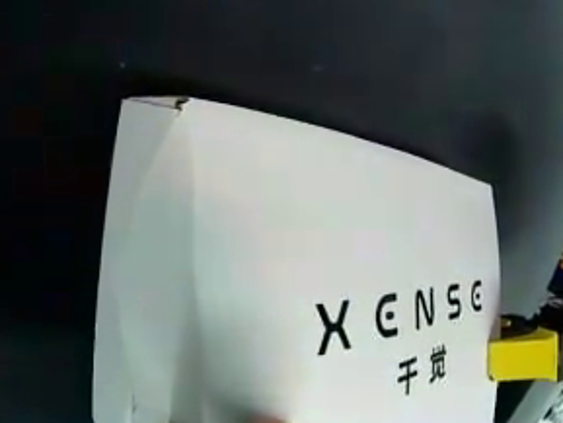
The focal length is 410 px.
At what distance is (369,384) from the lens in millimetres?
123

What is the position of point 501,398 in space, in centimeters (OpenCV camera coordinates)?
(71.9, 55.0, 107.2)

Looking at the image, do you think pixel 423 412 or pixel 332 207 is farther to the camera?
pixel 423 412

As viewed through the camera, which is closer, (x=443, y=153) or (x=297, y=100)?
(x=297, y=100)

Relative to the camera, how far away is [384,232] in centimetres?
13.5

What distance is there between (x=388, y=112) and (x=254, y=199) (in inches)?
5.00

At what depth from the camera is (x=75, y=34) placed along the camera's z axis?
110 mm

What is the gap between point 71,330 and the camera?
14.0cm

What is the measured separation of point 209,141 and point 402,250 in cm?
8.2

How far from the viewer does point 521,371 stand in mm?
180

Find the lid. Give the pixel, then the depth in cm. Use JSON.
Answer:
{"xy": [269, 314], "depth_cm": 10.1}

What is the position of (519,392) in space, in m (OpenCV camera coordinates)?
(0.756, 0.514, 1.029)

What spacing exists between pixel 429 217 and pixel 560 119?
332mm

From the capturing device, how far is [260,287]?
10.0cm

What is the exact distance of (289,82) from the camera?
0.163 metres

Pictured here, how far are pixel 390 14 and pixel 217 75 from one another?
98 mm

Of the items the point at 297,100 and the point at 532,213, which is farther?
the point at 532,213

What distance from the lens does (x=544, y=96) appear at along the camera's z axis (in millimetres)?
320
